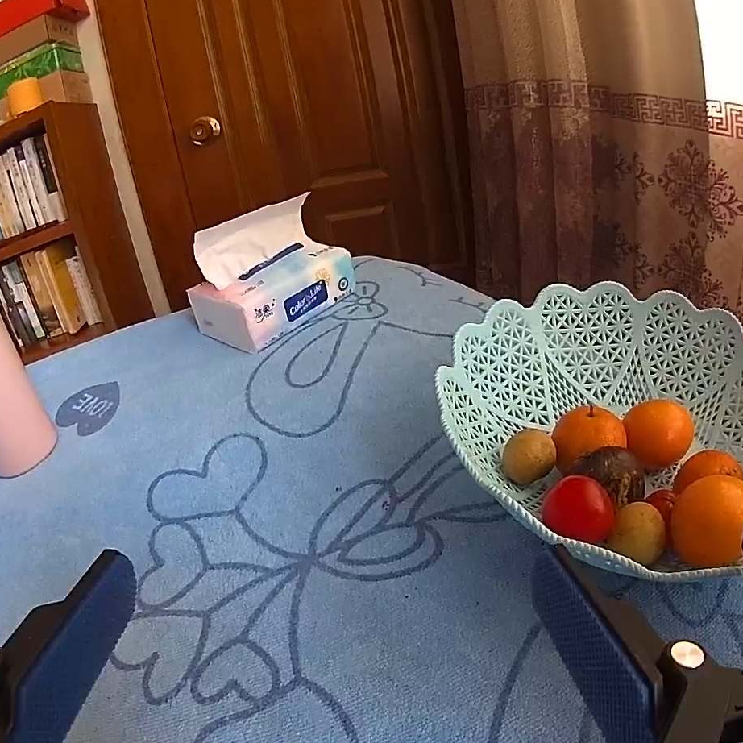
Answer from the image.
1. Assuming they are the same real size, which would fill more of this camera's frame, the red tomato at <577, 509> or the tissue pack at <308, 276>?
The red tomato
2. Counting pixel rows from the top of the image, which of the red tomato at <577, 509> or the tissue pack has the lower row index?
The tissue pack
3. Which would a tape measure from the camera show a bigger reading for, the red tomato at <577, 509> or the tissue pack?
The tissue pack
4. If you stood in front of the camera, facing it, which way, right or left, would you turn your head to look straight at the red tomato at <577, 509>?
Left
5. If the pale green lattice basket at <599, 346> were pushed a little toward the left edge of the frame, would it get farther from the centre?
No
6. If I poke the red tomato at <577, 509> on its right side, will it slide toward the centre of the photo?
Yes
